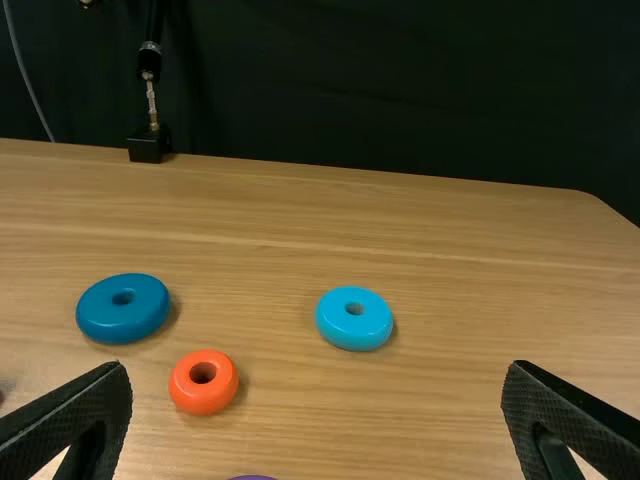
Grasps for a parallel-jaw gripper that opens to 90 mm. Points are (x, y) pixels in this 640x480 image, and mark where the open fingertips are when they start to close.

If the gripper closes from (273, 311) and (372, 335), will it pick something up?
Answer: No

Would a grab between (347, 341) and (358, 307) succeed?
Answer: No

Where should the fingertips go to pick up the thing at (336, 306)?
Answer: [[303, 313], [402, 335]]

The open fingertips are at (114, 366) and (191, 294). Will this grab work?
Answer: No

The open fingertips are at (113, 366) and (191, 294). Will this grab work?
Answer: No

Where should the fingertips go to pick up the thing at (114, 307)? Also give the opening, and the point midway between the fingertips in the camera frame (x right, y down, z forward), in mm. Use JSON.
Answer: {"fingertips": [[61, 330], [183, 298]], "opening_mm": 89, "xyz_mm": [-148, 57, 306]}

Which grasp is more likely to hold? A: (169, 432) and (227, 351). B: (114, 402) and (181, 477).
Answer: A

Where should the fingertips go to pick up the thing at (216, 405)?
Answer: [[152, 399], [254, 379]]

